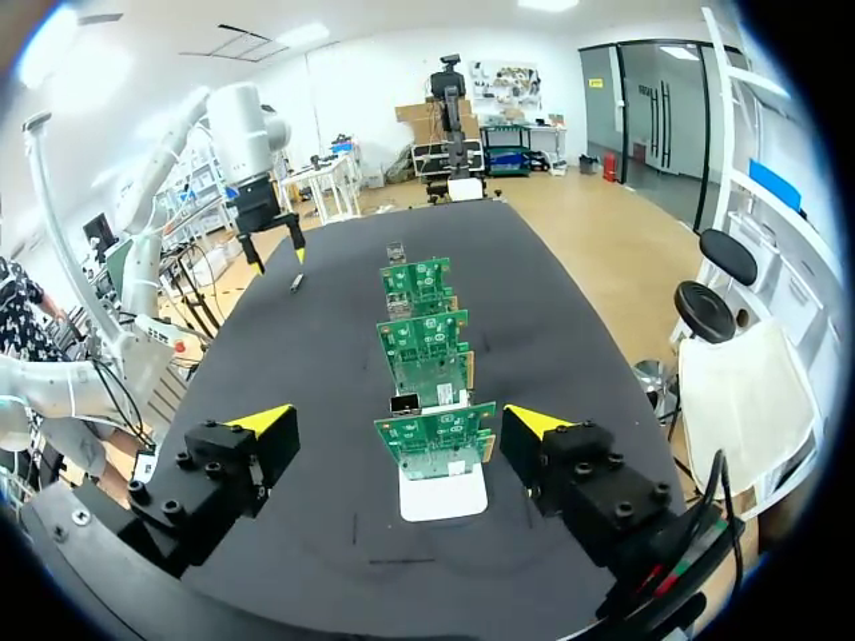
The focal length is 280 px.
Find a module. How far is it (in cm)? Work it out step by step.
Location: (432, 363)
Edge pixels: (390, 367), (473, 354)
Size in the image = √((473 - 390)² + (367 - 354)²) = 84 px
Actual size ≈ 6.9 cm
Distance from the camera = focal length · actual size / size in the image = 280 · 6.9 / 84 = 23.0 cm
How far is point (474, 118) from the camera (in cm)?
263.9
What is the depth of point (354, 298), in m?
0.487
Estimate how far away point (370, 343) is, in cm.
39.4
